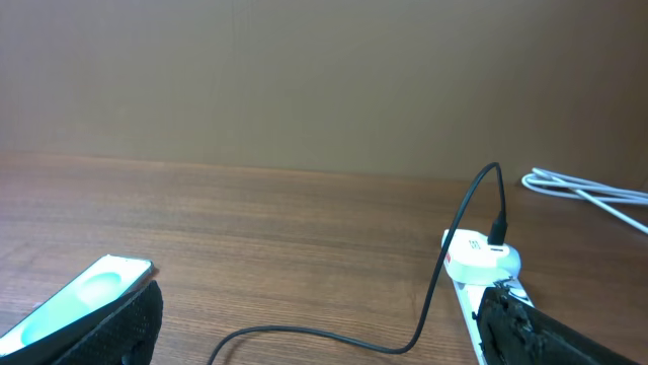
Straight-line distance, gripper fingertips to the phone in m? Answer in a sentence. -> The separation between the fingertips and the phone measures 0.353 m.
